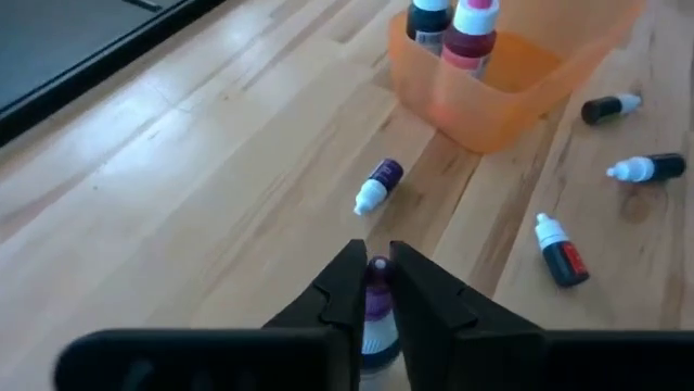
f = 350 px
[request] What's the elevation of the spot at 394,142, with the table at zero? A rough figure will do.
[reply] 0 inches
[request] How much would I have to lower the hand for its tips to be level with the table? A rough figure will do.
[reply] 5 inches
